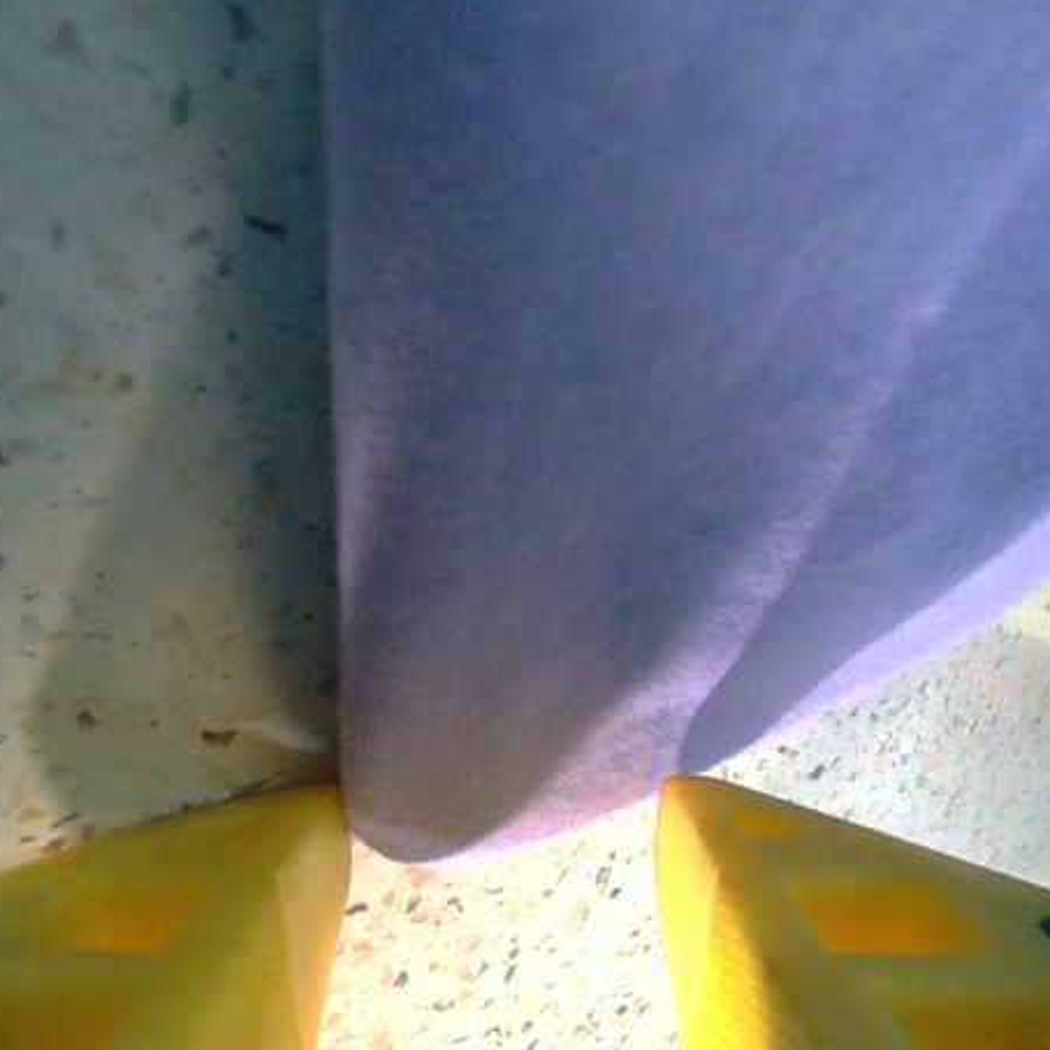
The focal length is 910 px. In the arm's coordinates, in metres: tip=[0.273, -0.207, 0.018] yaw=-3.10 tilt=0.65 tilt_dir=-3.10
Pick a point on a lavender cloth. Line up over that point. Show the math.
Lavender cloth: at (779, 274)
Spot straight below the gripper: (462, 788)
Error right in the image ≈ 0.038 m
Error up in the image ≈ 0.050 m
Image right, in the arm's axes = (cos(yaw), sin(yaw)) = (cos(-3.10), sin(-3.10)) = (-0.999, -0.042)
Image up, in the arm's axes = (-sin(yaw), cos(yaw)) = (0.042, -0.999)
Move = error right × image right + error up × image up = 0.038 × (-0.999, -0.042) + 0.050 × (0.042, -0.999) = (-0.036, -0.052) m
New position = tip + move = (0.273, -0.207) + (-0.036, -0.052) = (0.237, -0.259) m
Distance to move = √((-0.036)² + (-0.052)²) = 0.063 m
Already lined up (within 0.02 m)? 0.063 ≥ 0.02, so no
